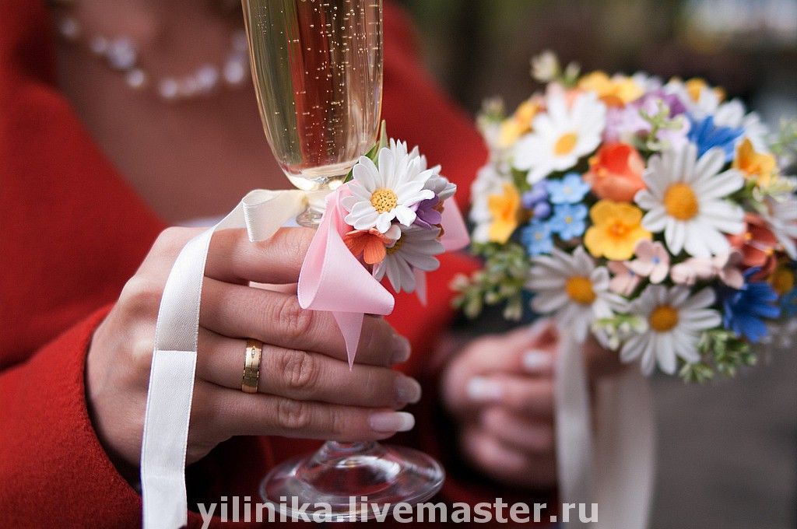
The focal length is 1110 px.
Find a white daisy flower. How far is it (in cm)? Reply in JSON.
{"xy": [691, 201], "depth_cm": 42.7}
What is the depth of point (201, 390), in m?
0.366
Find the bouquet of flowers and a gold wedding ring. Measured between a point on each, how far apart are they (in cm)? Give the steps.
Bouquet of flowers: pixel (396, 212), depth ≈ 34.5 cm
Gold wedding ring: pixel (252, 366), depth ≈ 36.5 cm
Difference in the image plane ≈ 6.9 cm
Depth difference = 36.5 − 34.5 = 2.0 cm
Total distance = √(difference in the image plane² + depth difference²) = √(6.9² + 2.0²) = 7.2 cm
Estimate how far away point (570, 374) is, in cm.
50.0
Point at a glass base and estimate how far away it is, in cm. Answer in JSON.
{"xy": [352, 480], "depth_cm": 40.1}
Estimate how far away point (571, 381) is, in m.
0.501
